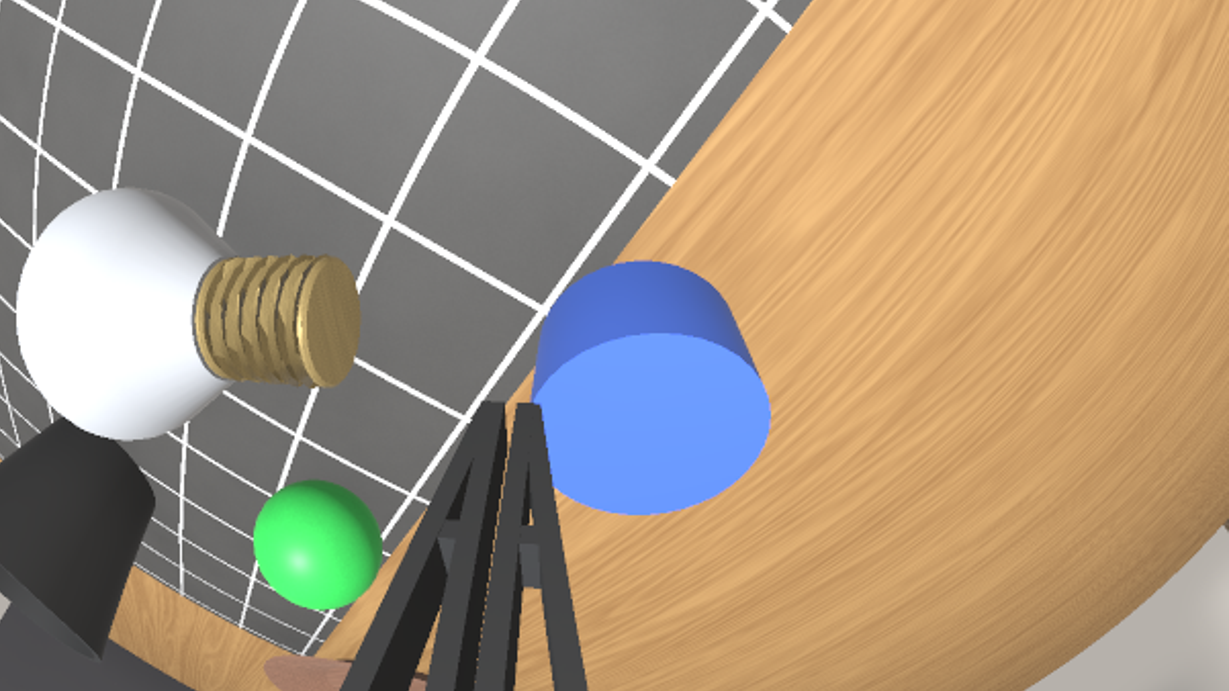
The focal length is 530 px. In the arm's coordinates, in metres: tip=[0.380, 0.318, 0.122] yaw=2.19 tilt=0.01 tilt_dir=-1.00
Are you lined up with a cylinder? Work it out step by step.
Cylinder: at (647, 391)
Spot straight below the gripper: (534, 304)
Offset right in the image ≈ 0.024 m
Offset up in the image ≈ 0.000 m
Image right, in the arm's axes = (cos(yaw), sin(yaw)) = (cos(2.19), sin(2.19)) = (-0.580, 0.814)
Image up, in the arm's axes = (-sin(yaw), cos(yaw)) = (-0.814, -0.580)
Move = offset right · image right + offset up · image up = 0.024 · (-0.580, 0.814) + 0.000 · (-0.814, -0.580) = (-0.014, 0.020) m
Target = tip + move = (0.380, 0.318) + (-0.014, 0.020) = (0.366, 0.338) m
Length of the move = √((-0.014)² + 0.020²) = 0.024 m
Lined up (within 0.02 m)? 0.024 ≥ 0.02, so no
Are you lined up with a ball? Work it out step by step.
Ball: at (317, 544)
Spot straight below the gripper: (534, 304)
Offset right in the image ≈ -0.060 m
Offset up in the image ≈ -0.062 m
Image right, in the arm's axes = (cos(yaw), sin(yaw)) = (cos(2.19), sin(2.19)) = (-0.580, 0.814)
Image up, in the arm's axes = (-sin(yaw), cos(yaw)) = (-0.814, -0.580)
Move = offset right · image right + offset up · image up = -0.060 · (-0.580, 0.814) + (-0.062) · (-0.814, -0.580) = (0.085, -0.013) m
Target = tip + move = (0.380, 0.318) + (0.085, -0.013) = (0.465, 0.305) m
Length of the move = √(0.085² + (-0.013)²) = 0.086 m
Lined up (within 0.02 m)? 0.086 ≥ 0.02, so no
